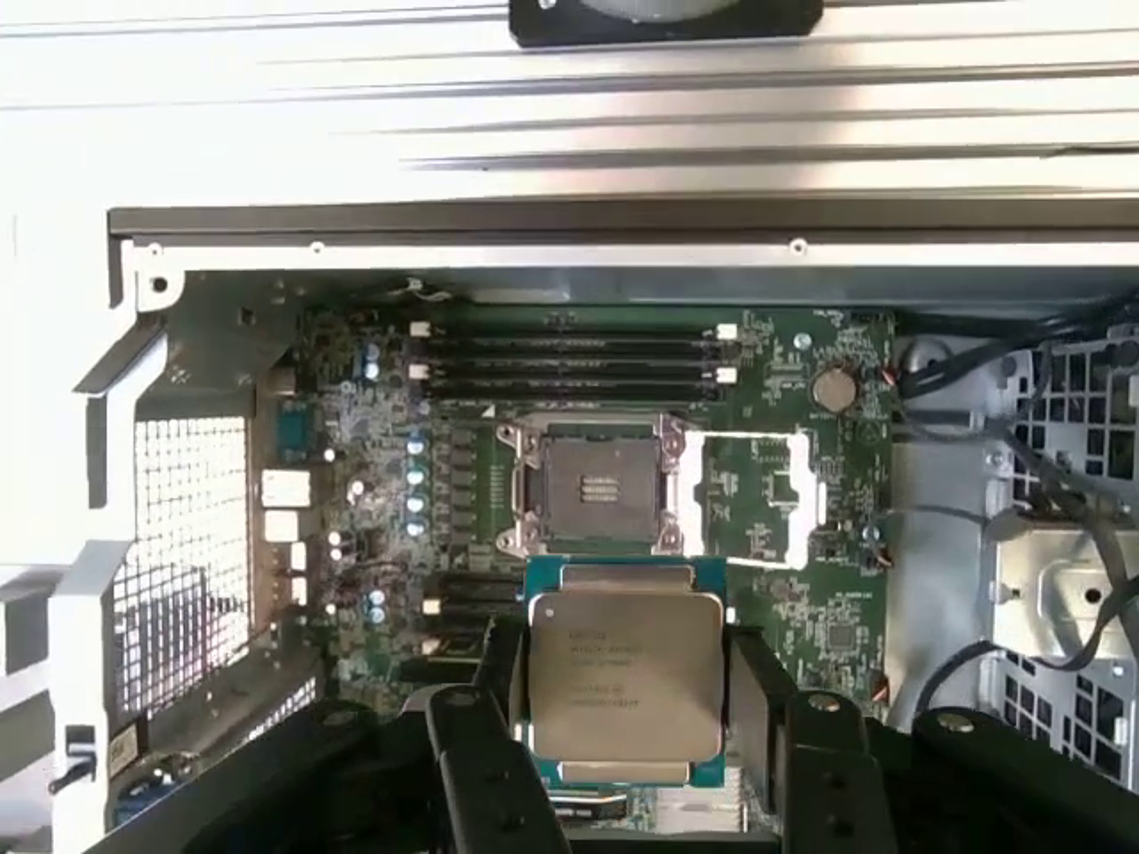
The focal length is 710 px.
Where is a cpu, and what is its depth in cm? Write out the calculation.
Position in the image: (627, 669)
Endpoints: (624, 559), (624, 783)
Span in the image = 783 - 559 = 224 px
Real span ~ 5.0 cm
Depth = focal length * real span / span in the image = 710 * 5.0 / 224 = 15.8 cm
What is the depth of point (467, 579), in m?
0.355
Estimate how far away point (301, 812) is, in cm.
9.0
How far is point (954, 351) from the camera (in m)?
0.359
